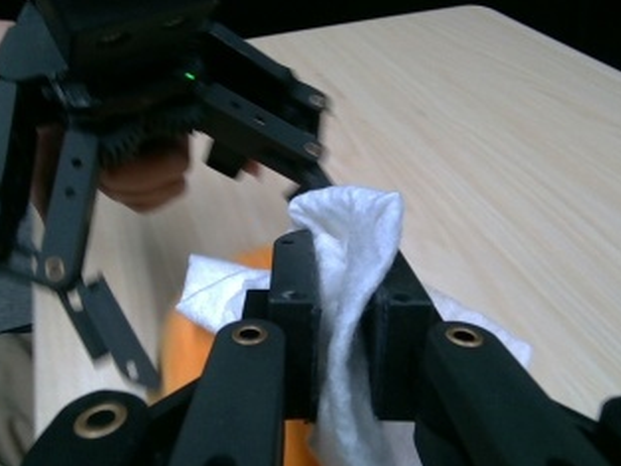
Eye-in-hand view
[INFO] Distance (the white wipe at (354,284), the spot at pixel (88,129)) (inches): 4.3
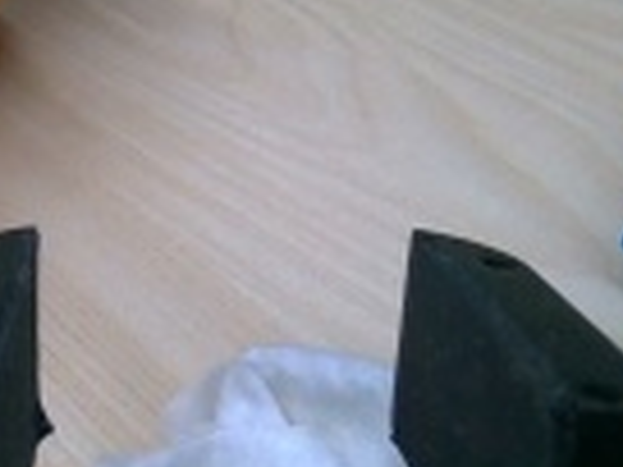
[INFO] Distance (the spot at pixel (309,208), the spot at pixel (405,112)) (inches): 1.4
